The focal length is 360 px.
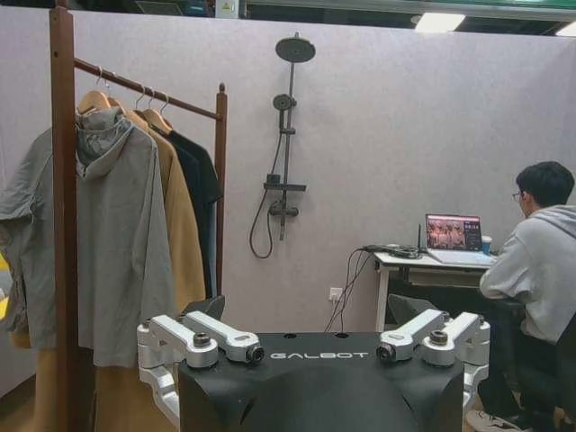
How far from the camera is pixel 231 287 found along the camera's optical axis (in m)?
2.476

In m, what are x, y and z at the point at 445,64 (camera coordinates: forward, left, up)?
(2.309, -1.024, 1.030)

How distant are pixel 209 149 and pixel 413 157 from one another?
136.3 cm

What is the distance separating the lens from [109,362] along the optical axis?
952 millimetres

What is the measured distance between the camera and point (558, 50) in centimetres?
228.8

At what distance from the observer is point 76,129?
92.1cm

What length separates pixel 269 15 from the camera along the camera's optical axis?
15.878 ft

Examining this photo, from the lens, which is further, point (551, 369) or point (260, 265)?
point (260, 265)

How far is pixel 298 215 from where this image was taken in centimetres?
242.1

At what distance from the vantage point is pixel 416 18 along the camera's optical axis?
520.0 cm

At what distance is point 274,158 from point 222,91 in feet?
2.870

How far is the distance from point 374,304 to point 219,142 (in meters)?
1.545

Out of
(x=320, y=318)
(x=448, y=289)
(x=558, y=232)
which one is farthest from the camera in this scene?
(x=320, y=318)

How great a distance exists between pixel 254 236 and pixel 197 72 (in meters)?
1.158

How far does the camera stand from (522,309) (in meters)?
1.387

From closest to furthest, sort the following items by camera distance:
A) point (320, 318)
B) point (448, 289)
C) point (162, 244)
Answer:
point (162, 244), point (448, 289), point (320, 318)

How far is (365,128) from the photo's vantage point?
235.8 cm

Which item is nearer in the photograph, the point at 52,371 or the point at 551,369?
the point at 52,371

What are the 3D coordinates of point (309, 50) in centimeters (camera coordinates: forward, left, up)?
(196.2, -10.7, 94.8)

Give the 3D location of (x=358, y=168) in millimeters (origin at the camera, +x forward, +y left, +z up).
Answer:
(2384, -462, 352)

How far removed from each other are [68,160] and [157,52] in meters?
1.771

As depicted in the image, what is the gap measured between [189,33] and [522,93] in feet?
7.321

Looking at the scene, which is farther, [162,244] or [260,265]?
[260,265]
